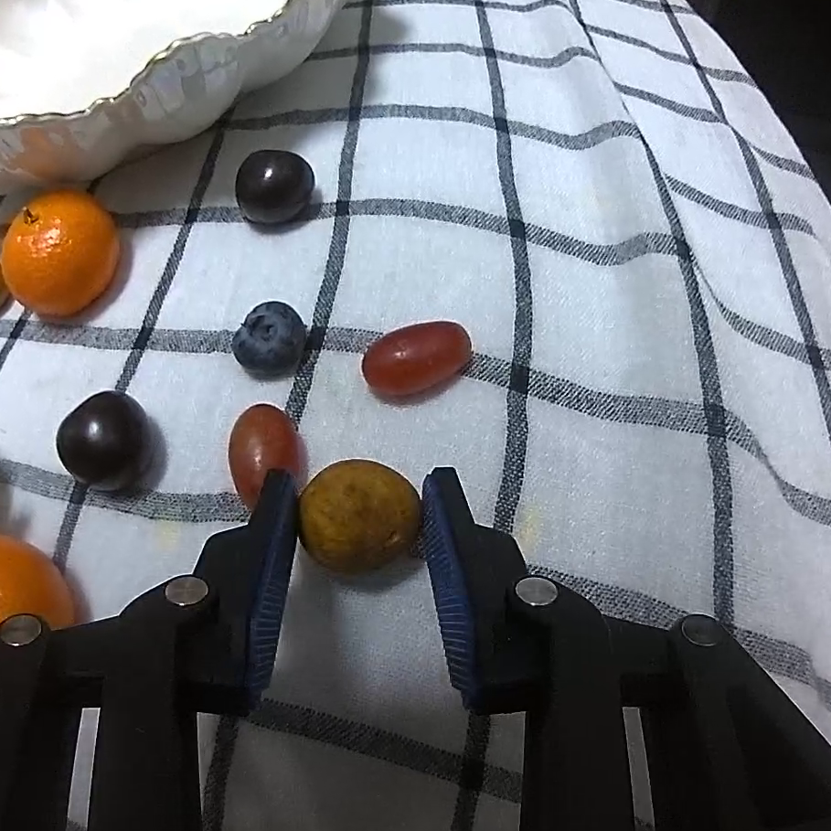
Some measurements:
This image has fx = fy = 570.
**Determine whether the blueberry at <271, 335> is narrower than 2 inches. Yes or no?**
yes

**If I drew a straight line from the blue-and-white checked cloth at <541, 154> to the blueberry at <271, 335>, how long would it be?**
4.7 inches

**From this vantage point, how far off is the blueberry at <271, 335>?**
6.3 inches

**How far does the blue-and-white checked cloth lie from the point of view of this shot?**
7.7 inches

